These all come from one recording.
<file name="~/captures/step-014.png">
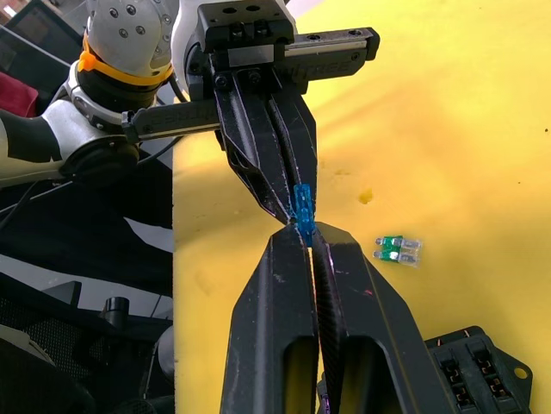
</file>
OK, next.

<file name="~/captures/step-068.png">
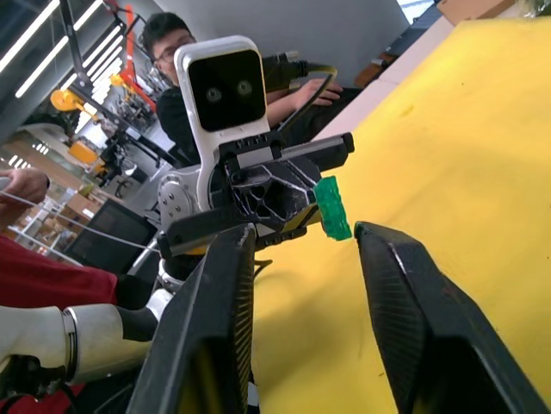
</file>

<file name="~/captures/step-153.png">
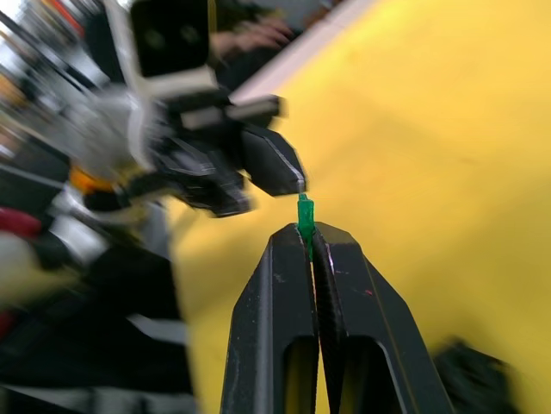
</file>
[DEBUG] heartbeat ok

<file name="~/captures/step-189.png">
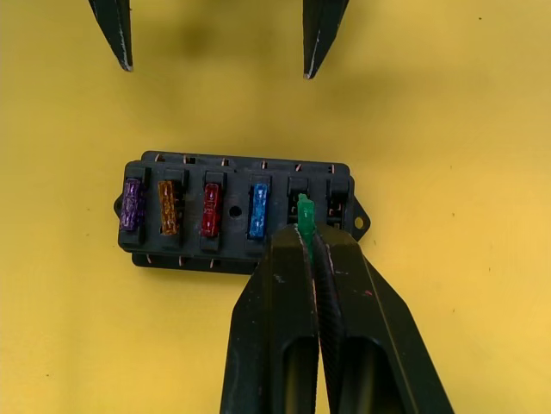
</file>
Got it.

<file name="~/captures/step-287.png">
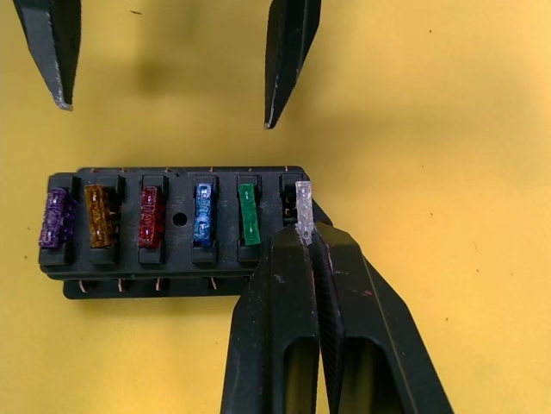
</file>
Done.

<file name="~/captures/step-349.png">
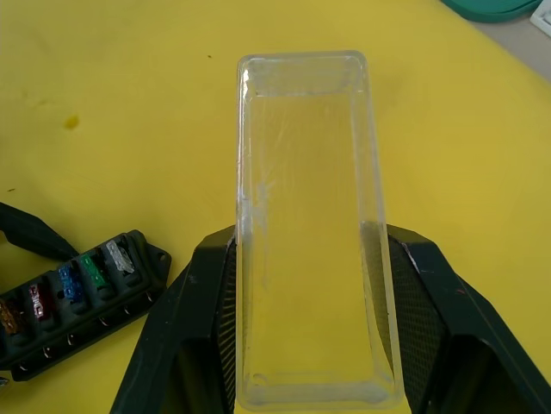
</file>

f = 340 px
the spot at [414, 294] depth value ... 6.8 cm
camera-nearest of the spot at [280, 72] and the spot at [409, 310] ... The spot at [409, 310]
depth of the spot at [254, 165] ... 10.3 cm
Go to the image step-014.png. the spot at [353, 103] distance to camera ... 31.4 cm
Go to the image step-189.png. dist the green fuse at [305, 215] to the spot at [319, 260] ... 2.0 cm
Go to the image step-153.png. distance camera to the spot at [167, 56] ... 17.3 cm
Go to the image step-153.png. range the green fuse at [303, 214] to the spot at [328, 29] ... 58.3 cm
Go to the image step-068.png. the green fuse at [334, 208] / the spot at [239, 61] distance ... 11.0 cm
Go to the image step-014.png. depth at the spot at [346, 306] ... 6.2 cm
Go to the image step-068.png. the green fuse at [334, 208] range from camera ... 10.8 cm
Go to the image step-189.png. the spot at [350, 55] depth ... 15.8 cm
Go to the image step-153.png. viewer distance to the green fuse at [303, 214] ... 9.3 cm
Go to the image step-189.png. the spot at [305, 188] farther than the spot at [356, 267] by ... 5.2 cm
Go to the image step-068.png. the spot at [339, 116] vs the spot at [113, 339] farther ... The spot at [339, 116]
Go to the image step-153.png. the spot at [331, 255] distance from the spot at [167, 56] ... 14.9 cm
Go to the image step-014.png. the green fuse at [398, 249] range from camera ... 22.0 cm
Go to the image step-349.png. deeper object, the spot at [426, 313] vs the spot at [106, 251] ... The spot at [106, 251]
